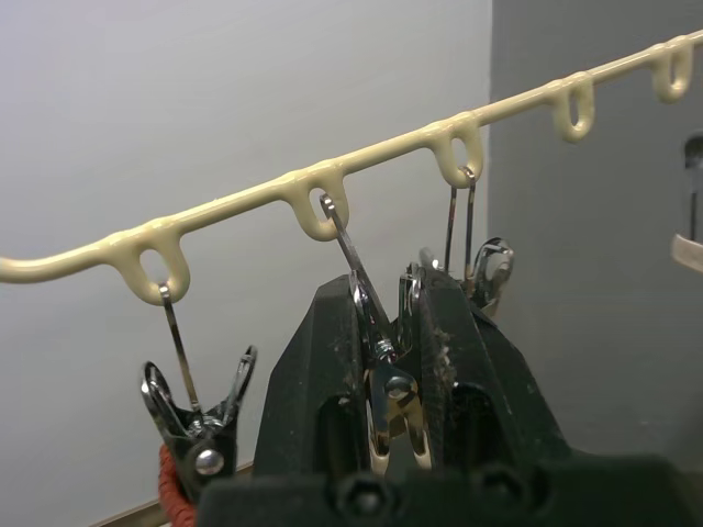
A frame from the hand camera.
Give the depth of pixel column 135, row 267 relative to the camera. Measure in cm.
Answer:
10.8 cm
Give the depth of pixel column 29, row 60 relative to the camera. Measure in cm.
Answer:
61.7 cm
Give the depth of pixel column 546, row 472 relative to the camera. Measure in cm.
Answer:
4.7 cm
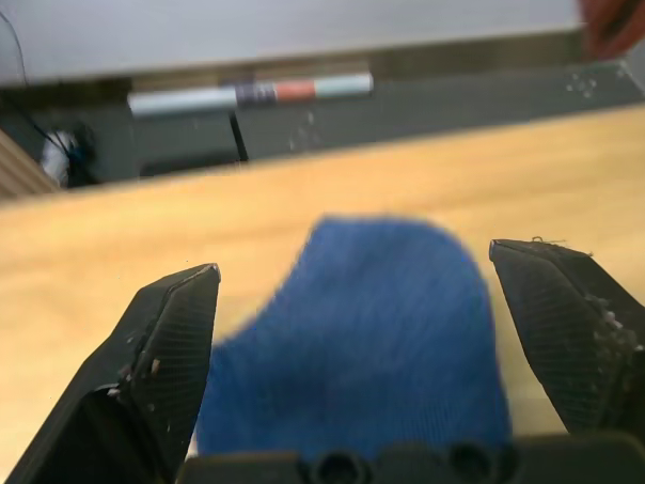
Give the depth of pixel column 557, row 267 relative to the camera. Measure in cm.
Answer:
7.6 cm
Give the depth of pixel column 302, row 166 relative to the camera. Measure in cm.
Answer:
18.7 cm
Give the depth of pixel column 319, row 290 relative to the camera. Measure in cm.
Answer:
12.9 cm
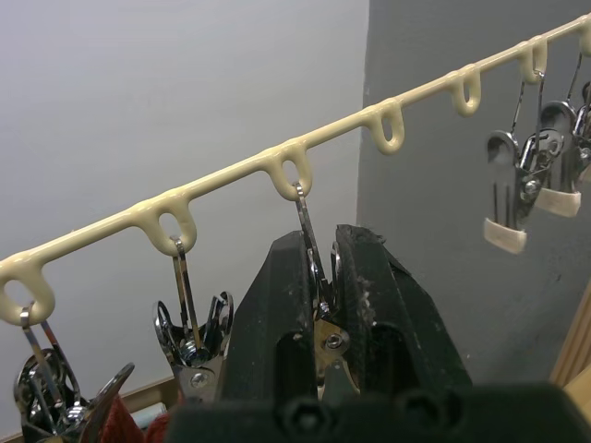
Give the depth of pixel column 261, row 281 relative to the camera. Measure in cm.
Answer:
7.7 cm
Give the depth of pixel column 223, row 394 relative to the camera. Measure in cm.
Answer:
6.0 cm
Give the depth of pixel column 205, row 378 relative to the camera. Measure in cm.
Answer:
10.0 cm
